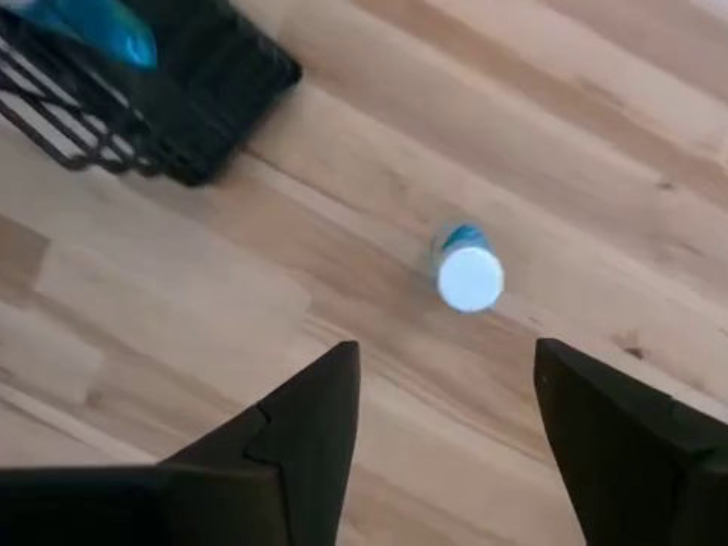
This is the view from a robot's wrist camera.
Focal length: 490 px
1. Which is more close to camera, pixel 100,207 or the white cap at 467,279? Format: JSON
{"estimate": "white cap at 467,279"}
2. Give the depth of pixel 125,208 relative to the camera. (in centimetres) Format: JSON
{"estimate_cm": 26.5}
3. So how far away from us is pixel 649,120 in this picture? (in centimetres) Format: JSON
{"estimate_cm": 23.3}
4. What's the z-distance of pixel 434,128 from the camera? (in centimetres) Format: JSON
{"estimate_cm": 24.4}
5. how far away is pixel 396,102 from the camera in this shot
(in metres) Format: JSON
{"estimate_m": 0.244}
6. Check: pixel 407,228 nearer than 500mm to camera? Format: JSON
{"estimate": true}
